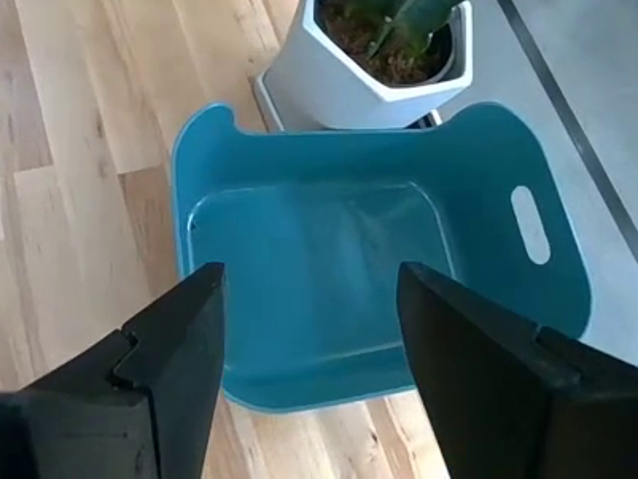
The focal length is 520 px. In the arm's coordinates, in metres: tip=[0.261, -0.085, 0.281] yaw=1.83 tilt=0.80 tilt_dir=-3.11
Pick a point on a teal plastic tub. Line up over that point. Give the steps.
Teal plastic tub: pixel (229, 193)
Going straight down, the gripper lands at: (193, 380)
Offset right in the image ≈ 0.020 m
Offset up in the image ≈ 0.146 m
Image right, in the arm's axes = (cos(yaw), sin(yaw)) = (cos(1.83), sin(1.83)) = (-0.256, 0.967)
Image up, in the arm's axes = (-sin(yaw), cos(yaw)) = (-0.967, -0.256)
Move = offset right × image right + offset up × image up = 0.020 × (-0.256, 0.967) + 0.146 × (-0.967, -0.256) = (-0.146, -0.018) m
New position = tip + move = (0.261, -0.085) + (-0.146, -0.018) = (0.115, -0.103) m
Length of the move = √((-0.146)² + (-0.018)²) = 0.147 m
Already lined up (within 0.02 m)? 0.147 ≥ 0.02, so no
